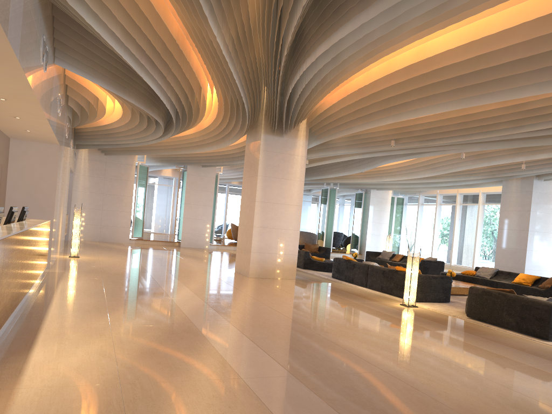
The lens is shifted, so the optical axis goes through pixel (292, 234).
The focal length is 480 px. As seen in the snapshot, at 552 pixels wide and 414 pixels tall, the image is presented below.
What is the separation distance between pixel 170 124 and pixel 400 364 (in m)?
9.96

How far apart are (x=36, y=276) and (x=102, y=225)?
501 inches

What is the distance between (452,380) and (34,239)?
18.7ft

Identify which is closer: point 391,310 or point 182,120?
point 391,310

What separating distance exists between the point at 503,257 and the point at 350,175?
7.43m

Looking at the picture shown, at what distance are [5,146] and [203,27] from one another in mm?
6107

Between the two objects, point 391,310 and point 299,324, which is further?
point 391,310

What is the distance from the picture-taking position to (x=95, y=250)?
15.3m

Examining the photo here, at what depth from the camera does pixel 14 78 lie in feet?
15.9

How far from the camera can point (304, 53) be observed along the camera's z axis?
6.39m

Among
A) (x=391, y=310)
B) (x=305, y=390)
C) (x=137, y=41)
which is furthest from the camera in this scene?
(x=391, y=310)

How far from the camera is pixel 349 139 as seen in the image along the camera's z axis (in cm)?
1270

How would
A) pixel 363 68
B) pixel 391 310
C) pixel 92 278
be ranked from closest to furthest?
1. pixel 363 68
2. pixel 391 310
3. pixel 92 278

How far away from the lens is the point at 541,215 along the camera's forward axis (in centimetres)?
1544

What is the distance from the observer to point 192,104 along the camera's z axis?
10480 mm

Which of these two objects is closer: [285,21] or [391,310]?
[285,21]

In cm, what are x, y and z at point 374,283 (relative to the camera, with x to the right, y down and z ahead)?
(193, 115, 1126)

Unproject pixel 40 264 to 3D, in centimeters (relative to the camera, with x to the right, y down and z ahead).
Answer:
(-411, 49, 778)

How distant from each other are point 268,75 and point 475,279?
9.08 metres

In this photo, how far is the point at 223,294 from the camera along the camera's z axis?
879 centimetres

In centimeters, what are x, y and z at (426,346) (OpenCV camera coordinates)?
(169, 141, 605)

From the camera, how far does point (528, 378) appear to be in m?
4.99

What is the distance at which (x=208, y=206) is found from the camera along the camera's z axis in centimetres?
2088
